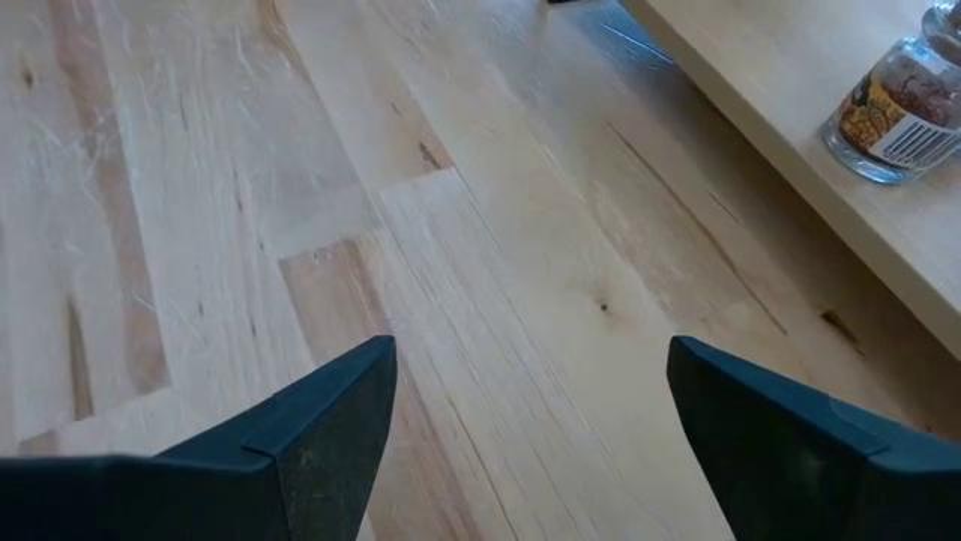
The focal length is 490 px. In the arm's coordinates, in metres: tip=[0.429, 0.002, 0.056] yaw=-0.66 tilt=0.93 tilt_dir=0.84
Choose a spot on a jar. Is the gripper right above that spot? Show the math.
Jar: at (889, 132)
Where the gripper would land: (499, 432)
Gap right in the image ≈ 0.136 m
Gap up in the image ≈ 0.094 m
Image right, in the arm's axes = (cos(yaw), sin(yaw)) = (cos(-0.66), sin(-0.66)) = (0.790, -0.613)
Image up, in the arm's axes = (-sin(yaw), cos(yaw)) = (0.613, 0.790)
Move = gap right · image right + gap up · image up = 0.136 · (0.790, -0.613) + 0.094 · (0.613, 0.790) = (0.165, -0.009) m
Goal = tip + move = (0.429, 0.002) + (0.165, -0.009) = (0.594, -0.007) m
Distance to move = √(0.165² + (-0.009)²) = 0.165 m
Lined up (within 0.02 m)? 0.165 ≥ 0.02, so no
